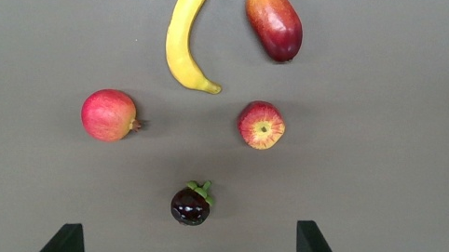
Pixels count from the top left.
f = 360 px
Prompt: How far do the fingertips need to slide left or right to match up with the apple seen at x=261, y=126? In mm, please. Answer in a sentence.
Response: To be in line with the apple seen at x=261, y=126, the fingertips should slide 75 mm to the right.

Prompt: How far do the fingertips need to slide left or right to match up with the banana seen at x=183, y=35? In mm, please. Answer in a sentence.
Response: To be in line with the banana seen at x=183, y=35, the fingertips should slide 35 mm to the left.

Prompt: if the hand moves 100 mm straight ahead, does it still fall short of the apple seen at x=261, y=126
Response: yes

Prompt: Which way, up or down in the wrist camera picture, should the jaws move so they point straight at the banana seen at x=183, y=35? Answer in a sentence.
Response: From the wrist cam's viewpoint, getting the tool on the banana seen at x=183, y=35 means going up.

